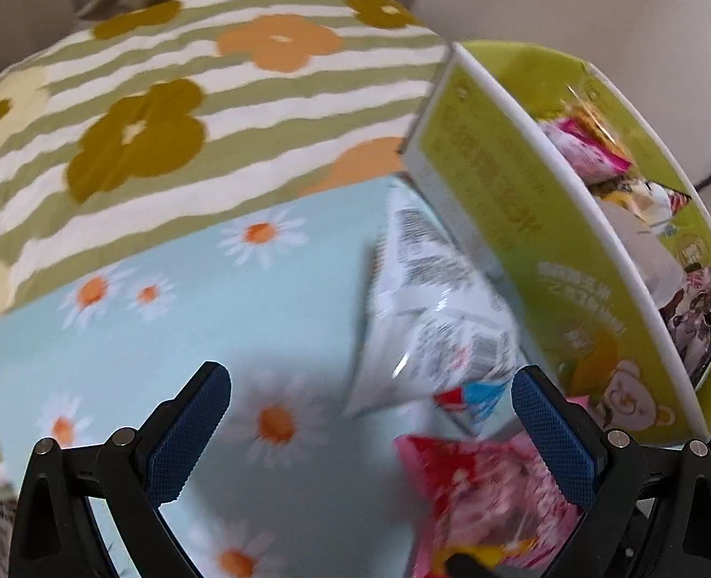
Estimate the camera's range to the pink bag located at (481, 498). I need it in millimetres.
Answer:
I'd say 140 millimetres.
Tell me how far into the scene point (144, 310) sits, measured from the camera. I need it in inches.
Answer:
I'd estimate 7.5 inches.
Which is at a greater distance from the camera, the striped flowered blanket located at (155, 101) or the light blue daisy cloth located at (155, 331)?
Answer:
Probably the striped flowered blanket.
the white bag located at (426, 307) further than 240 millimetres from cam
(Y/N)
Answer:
N
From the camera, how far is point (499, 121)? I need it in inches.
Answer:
That's 6.5 inches.
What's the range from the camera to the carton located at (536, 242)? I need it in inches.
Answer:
Maybe 7.2 inches.
